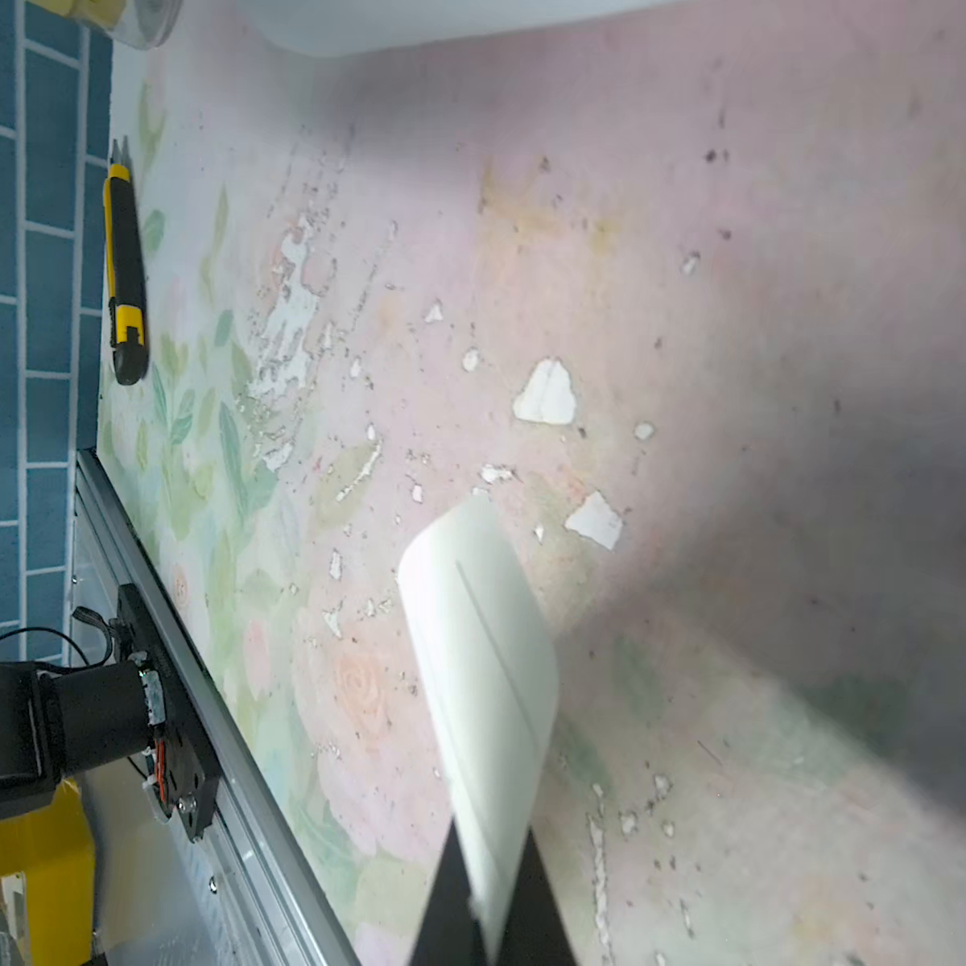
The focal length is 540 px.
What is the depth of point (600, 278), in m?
0.137
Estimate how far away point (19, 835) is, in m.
0.563
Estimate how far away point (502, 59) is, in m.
0.155
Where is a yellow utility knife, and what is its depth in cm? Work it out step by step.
Pixel: (124, 275)
Endpoints: (117, 140), (131, 385)
Size in the image = sqrt((131 - 117)^2 + (385 - 140)^2) = 245 px
True size ≈ 16.9 cm
Depth = focal length * true size / size in the image = 540 * 16.9 / 245 = 37.2 cm
